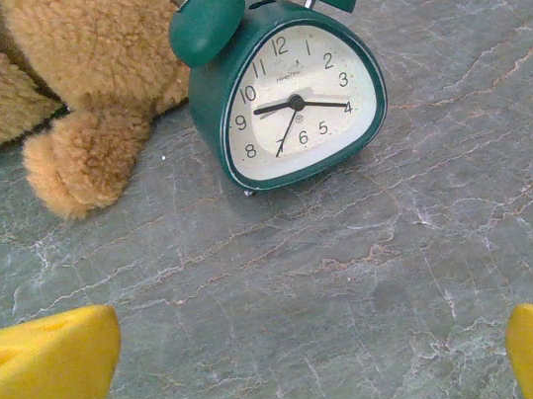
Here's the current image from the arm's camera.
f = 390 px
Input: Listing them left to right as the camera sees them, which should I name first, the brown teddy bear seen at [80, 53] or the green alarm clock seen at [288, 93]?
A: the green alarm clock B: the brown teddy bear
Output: B
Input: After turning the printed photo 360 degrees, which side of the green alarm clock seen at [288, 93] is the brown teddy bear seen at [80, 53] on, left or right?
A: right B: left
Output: B
